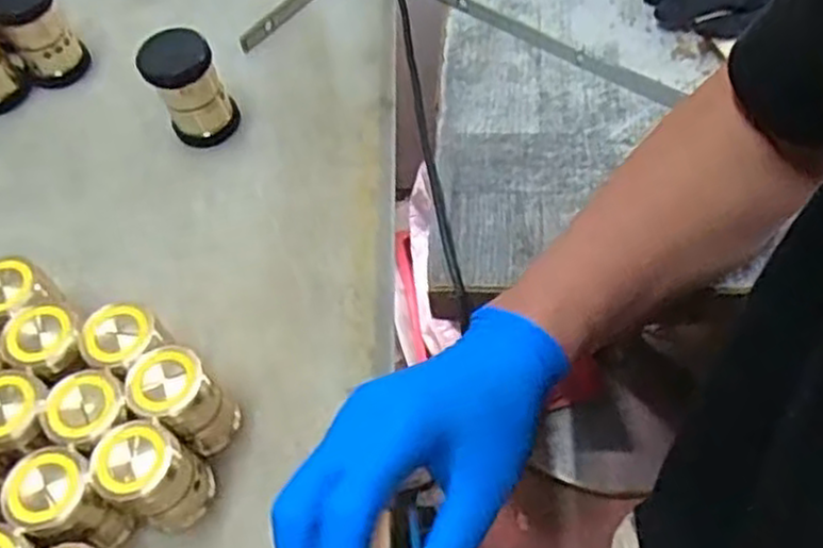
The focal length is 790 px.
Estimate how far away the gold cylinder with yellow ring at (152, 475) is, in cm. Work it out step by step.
Edges: (98, 441), (206, 513)
Actual size ≈ 6.4 cm
Size in pixels = √((206 − 98)² + (513 − 441)²) = 130 px
Depth = focal length × actual size / size in pixels = 790 × 6.4 / 130 = 38.9 cm
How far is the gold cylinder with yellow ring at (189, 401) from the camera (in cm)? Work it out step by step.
Edges: (131, 365), (238, 431)
Actual size ≈ 6.6 cm
Size in pixels = √((238 − 131)² + (431 − 365)²) = 126 px
Depth = focal length × actual size / size in pixels = 790 × 6.6 / 126 = 41.4 cm
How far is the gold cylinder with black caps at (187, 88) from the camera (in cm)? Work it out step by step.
Edges: (158, 31), (224, 141)
Actual size ≈ 8.4 cm
Size in pixels = √((224 − 158)² + (141 − 31)²) = 128 px
Depth = focal length × actual size / size in pixels = 790 × 8.4 / 128 = 51.8 cm
